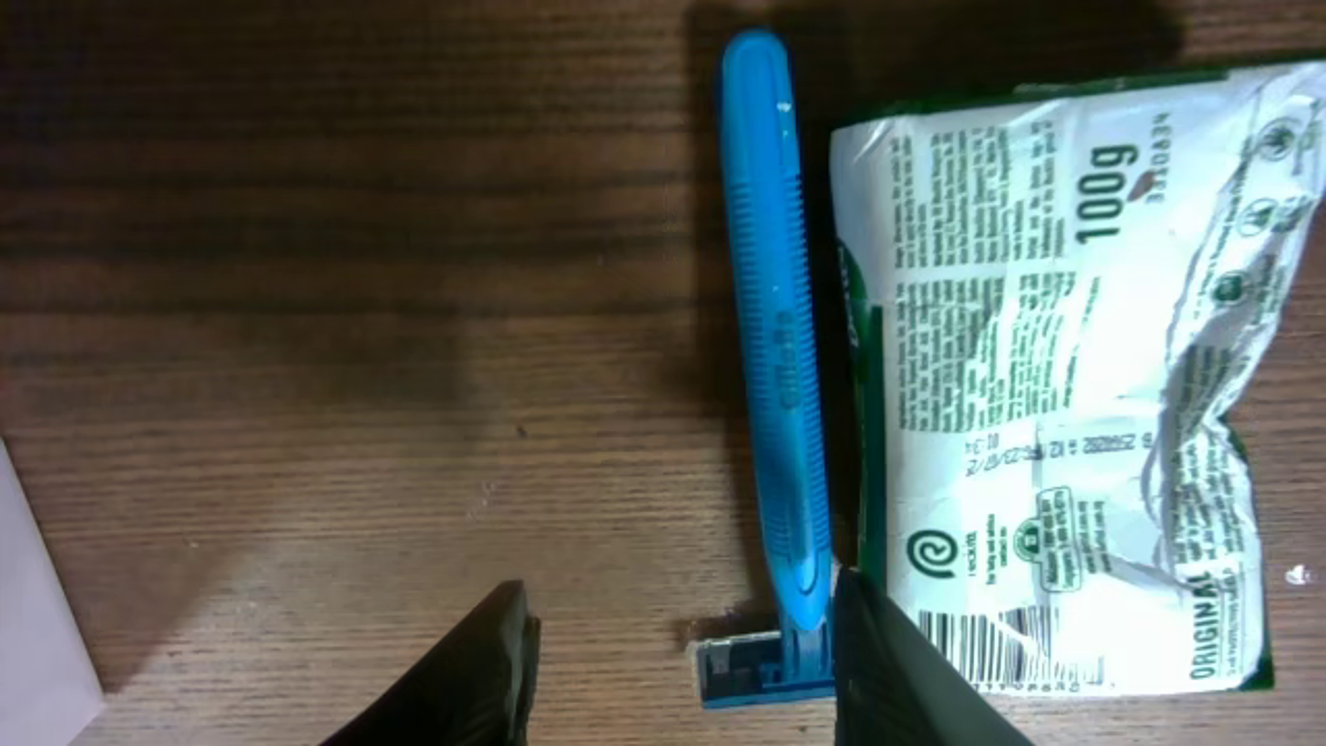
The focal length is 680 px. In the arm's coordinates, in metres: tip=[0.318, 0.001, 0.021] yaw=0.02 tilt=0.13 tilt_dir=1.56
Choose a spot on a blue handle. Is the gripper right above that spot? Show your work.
Blue handle: pixel (761, 162)
Spot straight below the gripper: (656, 511)
Error right in the image ≈ 0.014 m
Error up in the image ≈ 0.061 m
Image right, in the arm's axes = (cos(yaw), sin(yaw)) = (cos(0.02), sin(0.02)) = (1.000, 0.020)
Image up, in the arm's axes = (-sin(yaw), cos(yaw)) = (-0.020, 1.000)
Move = error right × image right + error up × image up = 0.014 × (1.000, 0.020) + 0.061 × (-0.020, 1.000) = (0.013, 0.061) m
Target = tip + move = (0.318, 0.001) + (0.013, 0.061) = (0.331, 0.062) m
Distance to move = √(0.013² + 0.061²) = 0.062 m
Lined up (within 0.02 m)? 0.062 ≥ 0.02, so no
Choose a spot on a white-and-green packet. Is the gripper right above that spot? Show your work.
White-and-green packet: pixel (1074, 218)
Spot straight below the gripper: (656, 511)
Error right in the image ≈ 0.049 m
Error up in the image ≈ 0.055 m
Image right, in the arm's axes = (cos(yaw), sin(yaw)) = (cos(0.02), sin(0.02)) = (1.000, 0.020)
Image up, in the arm's axes = (-sin(yaw), cos(yaw)) = (-0.020, 1.000)
Move = error right × image right + error up × image up = 0.049 × (1.000, 0.020) + 0.055 × (-0.020, 1.000) = (0.048, 0.056) m
Target = tip + move = (0.318, 0.001) + (0.048, 0.056) = (0.366, 0.057) m
Distance to move = √(0.048² + 0.056²) = 0.074 m
Lined up (within 0.02 m)? 0.074 ≥ 0.02, so no
